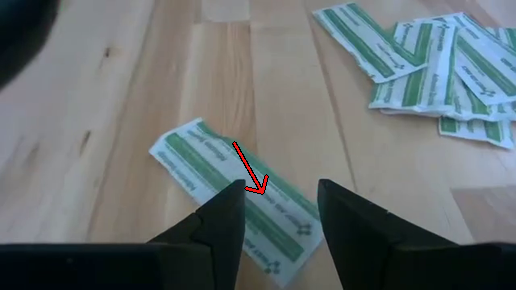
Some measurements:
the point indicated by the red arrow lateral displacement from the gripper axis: 0.4 inches left
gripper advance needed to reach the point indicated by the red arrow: 0.4 inches
